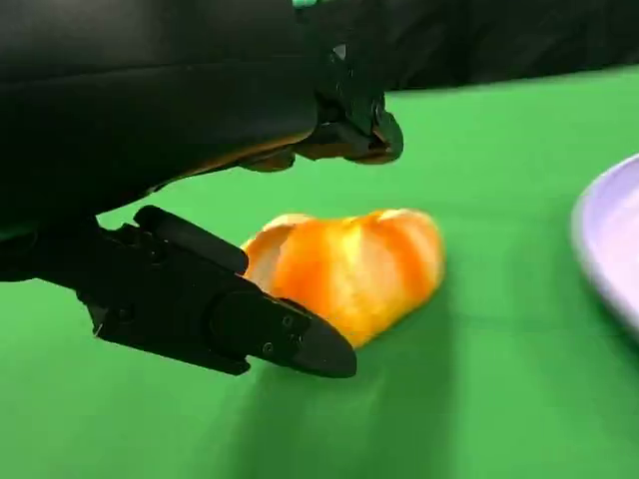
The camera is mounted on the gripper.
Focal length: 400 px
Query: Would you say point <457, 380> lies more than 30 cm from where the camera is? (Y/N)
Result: N
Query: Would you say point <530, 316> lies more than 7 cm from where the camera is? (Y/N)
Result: Y
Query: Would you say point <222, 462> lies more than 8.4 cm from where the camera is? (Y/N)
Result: Y
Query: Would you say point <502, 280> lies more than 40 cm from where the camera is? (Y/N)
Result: N
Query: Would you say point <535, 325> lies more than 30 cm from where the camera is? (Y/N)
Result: N
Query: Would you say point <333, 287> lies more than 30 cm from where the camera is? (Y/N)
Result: N
